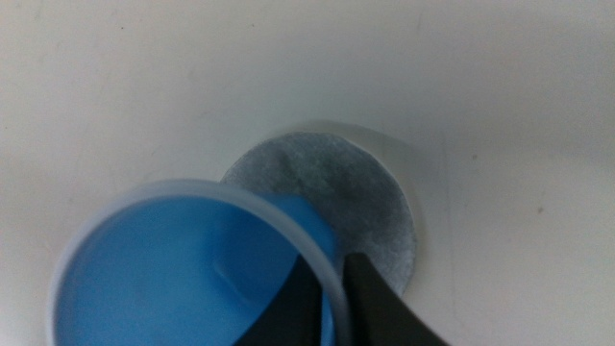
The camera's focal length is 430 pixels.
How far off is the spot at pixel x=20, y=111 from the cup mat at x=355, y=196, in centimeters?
It comes to 16.8 centimeters.
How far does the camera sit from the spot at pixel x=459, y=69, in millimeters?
About 161 millimeters.
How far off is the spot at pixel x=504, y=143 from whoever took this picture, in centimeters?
Roughly 15.6 centimeters from the viewpoint.
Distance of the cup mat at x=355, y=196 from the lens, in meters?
Approximately 0.159 meters.
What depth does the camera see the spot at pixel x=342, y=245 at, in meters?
0.159 meters.
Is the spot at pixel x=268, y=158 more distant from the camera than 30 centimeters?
no
